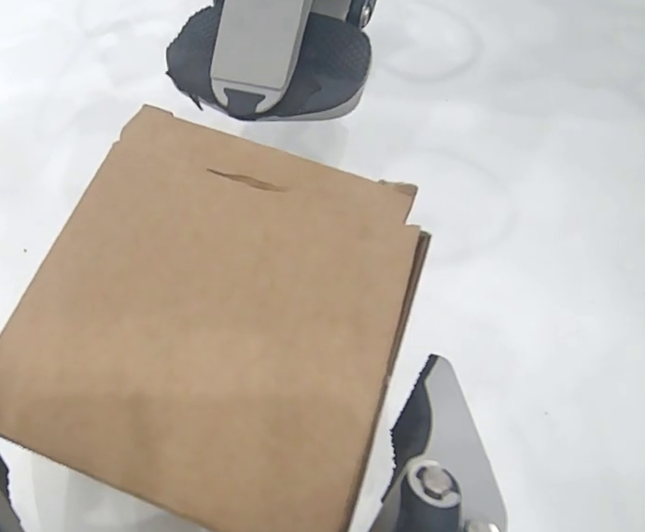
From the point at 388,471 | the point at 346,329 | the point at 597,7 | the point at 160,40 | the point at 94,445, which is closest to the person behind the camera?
the point at 94,445

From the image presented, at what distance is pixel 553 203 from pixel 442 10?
14.6 cm

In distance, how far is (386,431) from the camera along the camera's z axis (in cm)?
17.1

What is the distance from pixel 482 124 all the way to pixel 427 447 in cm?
20.8

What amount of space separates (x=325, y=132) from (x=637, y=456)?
189mm

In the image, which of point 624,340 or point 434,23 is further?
point 434,23

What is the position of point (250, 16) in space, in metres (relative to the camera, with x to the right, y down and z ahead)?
(-0.018, -0.063, 0.121)

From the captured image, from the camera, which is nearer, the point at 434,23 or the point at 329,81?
the point at 329,81

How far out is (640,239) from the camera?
0.243 metres

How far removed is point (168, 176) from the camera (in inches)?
4.48

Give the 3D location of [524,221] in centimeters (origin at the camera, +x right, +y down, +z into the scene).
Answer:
(8.9, -1.9, 23.5)

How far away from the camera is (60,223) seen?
0.616 feet

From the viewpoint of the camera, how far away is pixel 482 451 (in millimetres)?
100

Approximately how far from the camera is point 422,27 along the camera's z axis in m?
0.301

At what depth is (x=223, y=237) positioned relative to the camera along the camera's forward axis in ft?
0.358

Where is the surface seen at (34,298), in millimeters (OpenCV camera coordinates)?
(-65, 6, 91)

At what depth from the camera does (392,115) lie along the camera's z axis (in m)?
0.258

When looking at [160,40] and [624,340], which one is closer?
[624,340]

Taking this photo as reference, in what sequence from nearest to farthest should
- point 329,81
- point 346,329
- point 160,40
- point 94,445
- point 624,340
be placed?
point 94,445 < point 346,329 < point 329,81 < point 624,340 < point 160,40

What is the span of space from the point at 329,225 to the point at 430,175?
0.136 meters

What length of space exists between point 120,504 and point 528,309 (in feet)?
0.591

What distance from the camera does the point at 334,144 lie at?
9.45 inches

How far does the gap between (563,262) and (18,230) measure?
244 mm
